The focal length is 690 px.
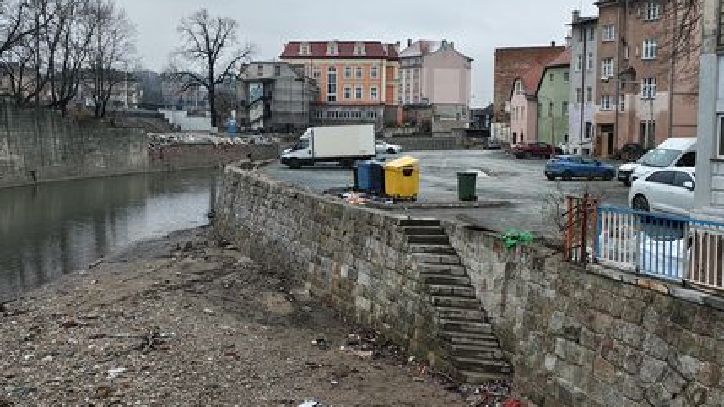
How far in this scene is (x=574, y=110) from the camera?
46.9 m

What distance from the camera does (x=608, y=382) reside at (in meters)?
8.77

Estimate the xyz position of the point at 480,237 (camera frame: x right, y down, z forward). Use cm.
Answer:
(199, 56, 1182)

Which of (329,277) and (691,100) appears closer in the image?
(329,277)

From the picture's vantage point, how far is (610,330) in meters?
8.84

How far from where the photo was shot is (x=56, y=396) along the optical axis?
10.5 meters

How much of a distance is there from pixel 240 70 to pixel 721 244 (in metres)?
70.3

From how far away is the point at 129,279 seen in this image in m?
18.6

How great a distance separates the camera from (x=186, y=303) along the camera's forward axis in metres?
15.7

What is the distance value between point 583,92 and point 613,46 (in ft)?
13.7

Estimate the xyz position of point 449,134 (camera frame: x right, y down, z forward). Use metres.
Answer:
(8.80, -7.00, 69.85)

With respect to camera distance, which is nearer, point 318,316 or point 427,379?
point 427,379

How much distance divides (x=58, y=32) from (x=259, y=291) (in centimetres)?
3894

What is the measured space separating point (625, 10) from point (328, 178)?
24.3 meters

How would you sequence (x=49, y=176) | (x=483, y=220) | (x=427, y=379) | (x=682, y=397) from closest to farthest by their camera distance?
(x=682, y=397) → (x=427, y=379) → (x=483, y=220) → (x=49, y=176)

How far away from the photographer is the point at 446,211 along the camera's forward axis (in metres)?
15.9

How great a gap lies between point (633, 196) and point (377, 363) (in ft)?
26.2

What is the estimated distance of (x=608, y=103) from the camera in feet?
142

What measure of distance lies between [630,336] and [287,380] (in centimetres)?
533

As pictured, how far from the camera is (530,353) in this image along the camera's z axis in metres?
10.3

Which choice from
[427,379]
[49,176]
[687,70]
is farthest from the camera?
[49,176]

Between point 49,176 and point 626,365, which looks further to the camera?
point 49,176

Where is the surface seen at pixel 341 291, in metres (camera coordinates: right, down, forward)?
(-0.45, 1.91, 15.28)
